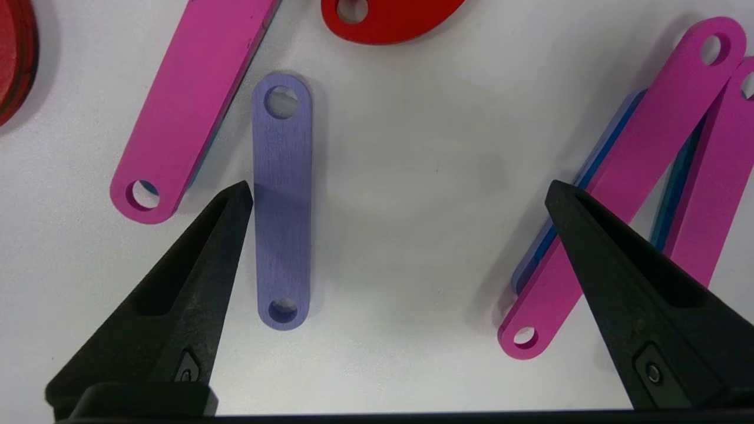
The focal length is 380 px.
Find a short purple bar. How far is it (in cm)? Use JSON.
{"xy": [283, 206], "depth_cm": 12.6}
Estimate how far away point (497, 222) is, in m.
0.141
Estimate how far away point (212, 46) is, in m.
0.105
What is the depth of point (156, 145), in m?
0.111
